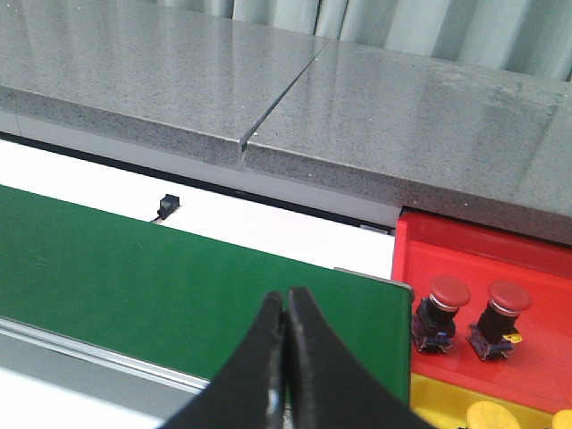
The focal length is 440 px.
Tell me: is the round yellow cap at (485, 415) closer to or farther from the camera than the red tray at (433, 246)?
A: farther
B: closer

B

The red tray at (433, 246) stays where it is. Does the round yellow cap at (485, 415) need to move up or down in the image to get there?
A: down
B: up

B

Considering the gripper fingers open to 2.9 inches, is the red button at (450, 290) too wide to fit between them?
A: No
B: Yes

A

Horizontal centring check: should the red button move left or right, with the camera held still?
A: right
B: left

B

